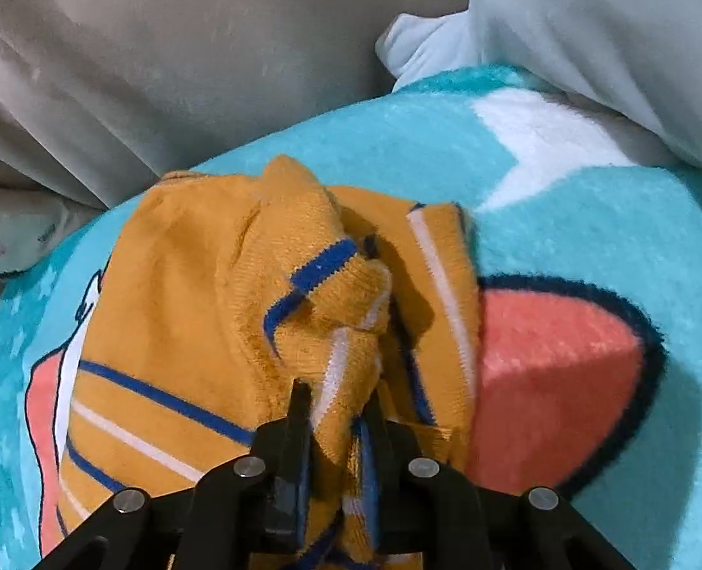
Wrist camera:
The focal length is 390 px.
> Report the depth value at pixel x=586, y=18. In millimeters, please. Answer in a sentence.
The distance between the lens and pixel x=586, y=18 is 101 millimeters.
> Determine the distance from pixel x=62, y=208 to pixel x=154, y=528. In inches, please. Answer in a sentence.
Taking depth into account, pixel x=62, y=208 and pixel x=154, y=528 are 20.3 inches apart.
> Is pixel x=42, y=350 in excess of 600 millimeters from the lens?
No
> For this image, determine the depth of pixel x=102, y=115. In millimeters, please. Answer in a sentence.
From the lens, pixel x=102, y=115 is about 276 millimeters away.
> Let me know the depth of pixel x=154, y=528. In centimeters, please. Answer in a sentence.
The camera is separated from pixel x=154, y=528 by 5.8 centimeters.
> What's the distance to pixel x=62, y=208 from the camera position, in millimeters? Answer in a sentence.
In this image, the depth of pixel x=62, y=208 is roughly 412 millimeters.
